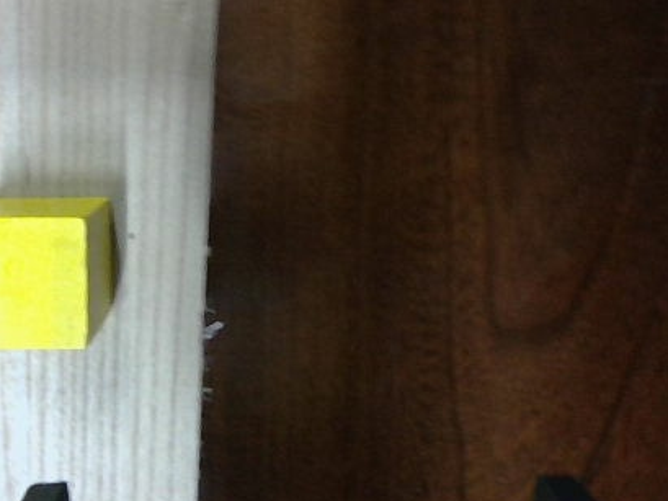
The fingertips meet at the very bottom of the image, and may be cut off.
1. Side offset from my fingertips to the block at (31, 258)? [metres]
0.089 m left, more or less.
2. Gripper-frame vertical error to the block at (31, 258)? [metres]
Move 0.032 m up.
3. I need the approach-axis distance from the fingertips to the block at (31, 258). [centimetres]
Approximately 12.0 cm.
